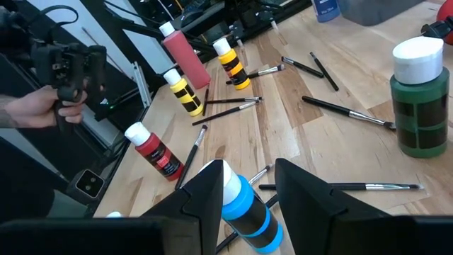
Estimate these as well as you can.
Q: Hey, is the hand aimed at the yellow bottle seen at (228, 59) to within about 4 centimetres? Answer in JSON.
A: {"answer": true}
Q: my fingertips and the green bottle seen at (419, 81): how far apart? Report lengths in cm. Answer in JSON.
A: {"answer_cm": 13.9}
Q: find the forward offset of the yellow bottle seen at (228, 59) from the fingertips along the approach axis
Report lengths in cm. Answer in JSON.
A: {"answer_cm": 35.1}
